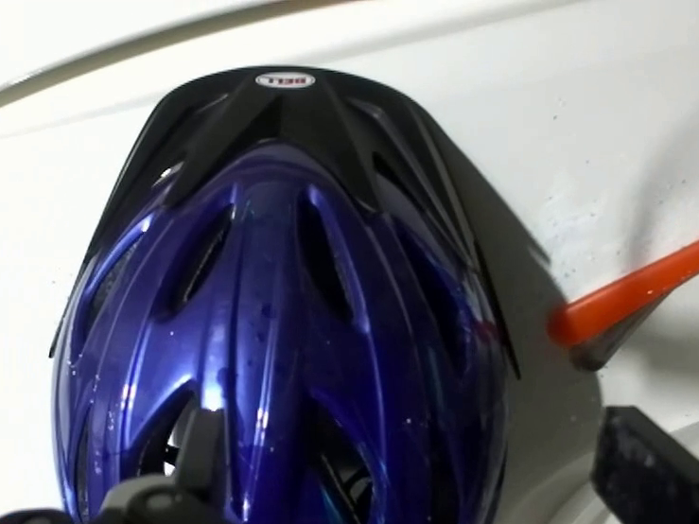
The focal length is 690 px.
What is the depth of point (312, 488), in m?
0.247
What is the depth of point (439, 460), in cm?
26.2
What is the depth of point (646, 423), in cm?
14.5
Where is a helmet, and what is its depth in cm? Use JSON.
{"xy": [278, 304], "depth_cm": 24.2}
